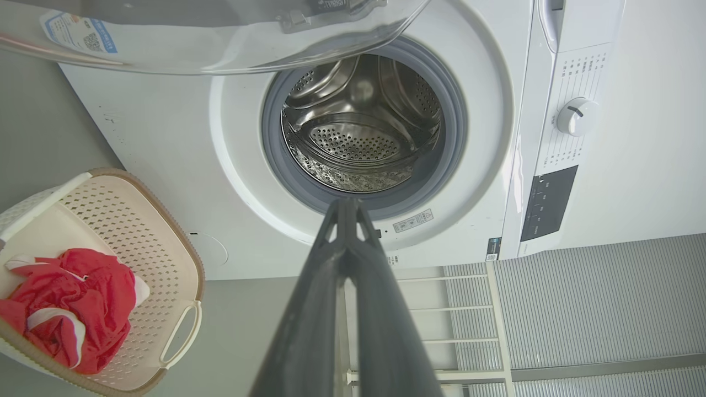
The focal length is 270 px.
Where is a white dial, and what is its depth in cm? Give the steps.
Position in the image: (577, 120)
Opposite edges: (571, 135), (585, 98)
Apparent span = √((585 - 571)² + (135 - 98)²) = 40 px
True span ≈ 5.9 cm
Distance from the camera = focal length × true span / apparent span = 270 × 5.9 / 40 = 39.8 cm
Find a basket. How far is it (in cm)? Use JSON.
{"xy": [101, 214], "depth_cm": 44.3}
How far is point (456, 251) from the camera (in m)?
0.55
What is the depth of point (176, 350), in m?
0.45
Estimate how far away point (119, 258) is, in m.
0.49
